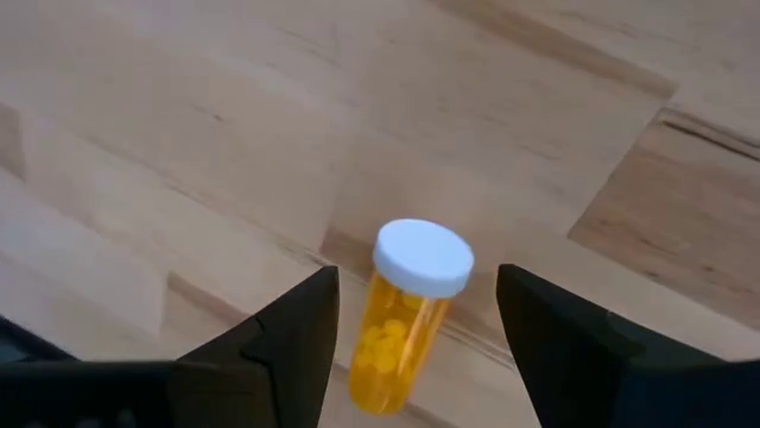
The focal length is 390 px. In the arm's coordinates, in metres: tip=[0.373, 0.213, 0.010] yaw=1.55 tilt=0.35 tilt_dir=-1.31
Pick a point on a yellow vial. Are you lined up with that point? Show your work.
Yellow vial: at (423, 259)
Where the gripper would land: (424, 280)
Offset right in the image ≈ 0.000 m
Offset up in the image ≈ 0.008 m
Image right, in the arm's axes = (cos(yaw), sin(yaw)) = (cos(1.55), sin(1.55)) = (0.021, 1.000)
Image up, in the arm's axes = (-sin(yaw), cos(yaw)) = (-1.000, 0.021)
Move = offset right × image right + offset up × image up = 0.000 × (0.021, 1.000) + 0.008 × (-1.000, 0.021) = (-0.008, 0.000) m
New position = tip + move = (0.373, 0.213) + (-0.008, 0.000) = (0.365, 0.213) m
Length of the move = √((-0.008)² + 0.000²) = 0.008 m
Lined up (within 0.02 m)? 0.008 < 0.02, so yes
